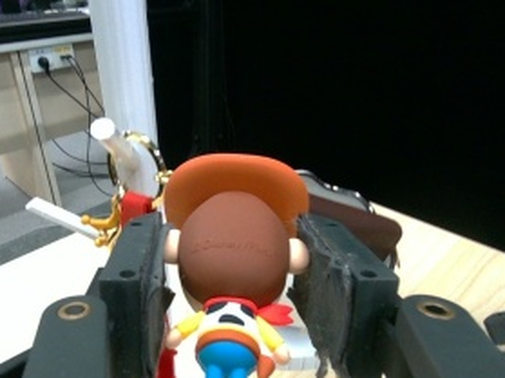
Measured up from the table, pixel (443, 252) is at 0 in.
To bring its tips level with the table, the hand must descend 7 in.
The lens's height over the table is 10 in.
